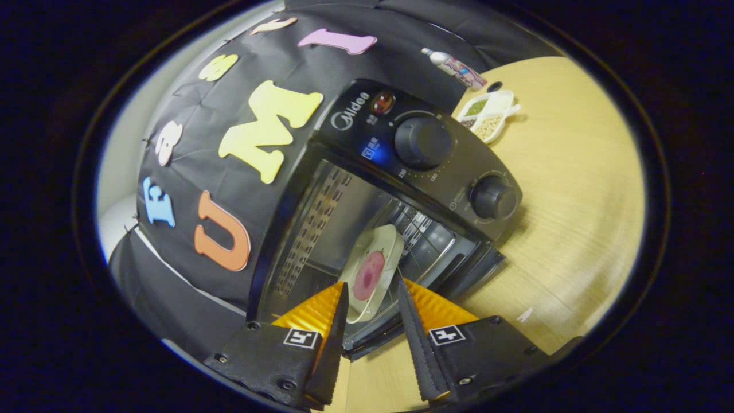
From where this photo was taken, how far away is pixel (x=514, y=207)?
Options: 6.0 centimetres | 10.9 centimetres
=> 10.9 centimetres
From where this photo was taken, how far away is pixel (x=228, y=224)?
Options: 28.8 centimetres | 53.4 centimetres | 15.6 centimetres | 8.4 centimetres
=> 53.4 centimetres
From where this photo was taken, how far away is pixel (x=263, y=201)?
Options: 28.5 centimetres | 101.5 centimetres | 53.8 centimetres | 191.4 centimetres
=> 53.8 centimetres
From where this photo was taken, how far away is pixel (x=369, y=323)?
Options: 27.7 centimetres | 18.7 centimetres
=> 18.7 centimetres
From where this photo was taken, how far away is pixel (x=273, y=246)?
Options: 7.9 centimetres | 12.0 centimetres
=> 12.0 centimetres
From where this photo was taken, how far away is pixel (x=265, y=263)?
Options: 12.5 centimetres | 21.7 centimetres
=> 12.5 centimetres
Camera distance of pixel (x=441, y=207)?
Options: 11.3 centimetres | 34.3 centimetres | 16.3 centimetres | 23.7 centimetres
=> 11.3 centimetres
